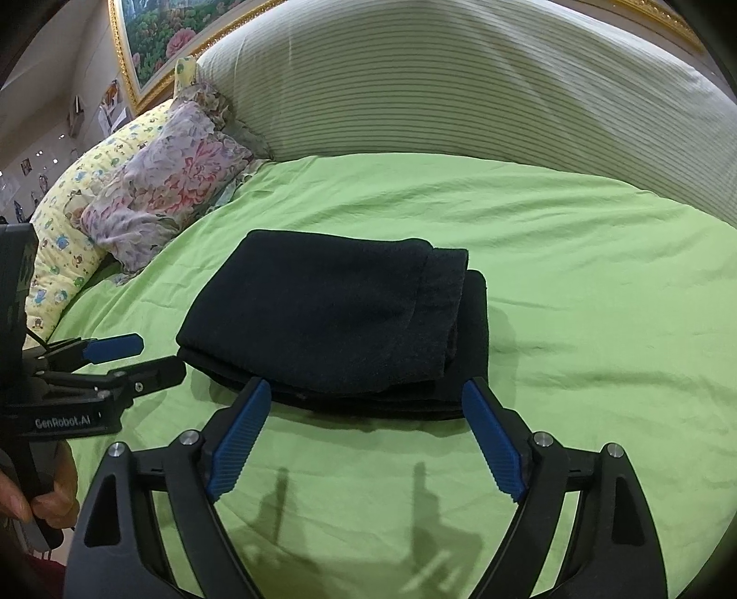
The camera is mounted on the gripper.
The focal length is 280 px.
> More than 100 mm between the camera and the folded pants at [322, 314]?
Yes
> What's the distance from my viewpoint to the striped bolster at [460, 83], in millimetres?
348
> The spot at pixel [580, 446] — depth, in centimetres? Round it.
15
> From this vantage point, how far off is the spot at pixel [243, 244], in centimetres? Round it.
27
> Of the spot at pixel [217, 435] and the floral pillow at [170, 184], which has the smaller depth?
spot at pixel [217, 435]
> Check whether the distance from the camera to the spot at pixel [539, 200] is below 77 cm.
Yes
